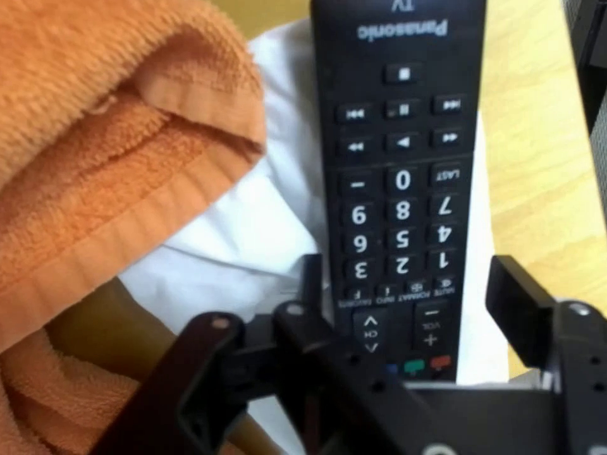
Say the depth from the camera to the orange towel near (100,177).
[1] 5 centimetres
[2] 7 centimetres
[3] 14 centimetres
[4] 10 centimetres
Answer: [3]
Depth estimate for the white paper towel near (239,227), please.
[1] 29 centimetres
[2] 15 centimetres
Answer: [2]
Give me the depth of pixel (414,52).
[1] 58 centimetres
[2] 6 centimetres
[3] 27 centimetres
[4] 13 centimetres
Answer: [4]
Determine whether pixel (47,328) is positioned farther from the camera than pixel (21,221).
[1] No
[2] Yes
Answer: [2]
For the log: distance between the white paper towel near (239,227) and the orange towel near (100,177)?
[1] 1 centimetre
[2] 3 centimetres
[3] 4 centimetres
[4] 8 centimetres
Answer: [3]
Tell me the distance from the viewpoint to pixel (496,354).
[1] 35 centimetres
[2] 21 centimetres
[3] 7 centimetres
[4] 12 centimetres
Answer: [2]
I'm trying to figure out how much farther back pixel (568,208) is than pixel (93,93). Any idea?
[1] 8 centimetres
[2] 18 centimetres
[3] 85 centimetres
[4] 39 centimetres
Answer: [1]
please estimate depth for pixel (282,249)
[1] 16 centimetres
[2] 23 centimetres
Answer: [1]
